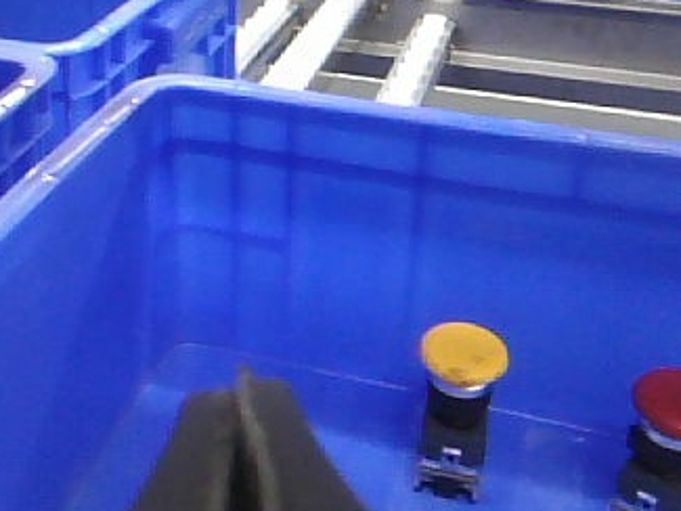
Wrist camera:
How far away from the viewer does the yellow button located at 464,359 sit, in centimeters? Its depth is about 44.6 cm.
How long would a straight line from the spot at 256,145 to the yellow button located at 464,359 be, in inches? The distance is about 5.2 in.
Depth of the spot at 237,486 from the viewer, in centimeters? 9.4 cm or so.
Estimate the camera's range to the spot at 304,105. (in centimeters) 45.3 cm or so.
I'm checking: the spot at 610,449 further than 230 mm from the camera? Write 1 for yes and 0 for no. 1
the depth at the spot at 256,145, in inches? 18.5 in or so.
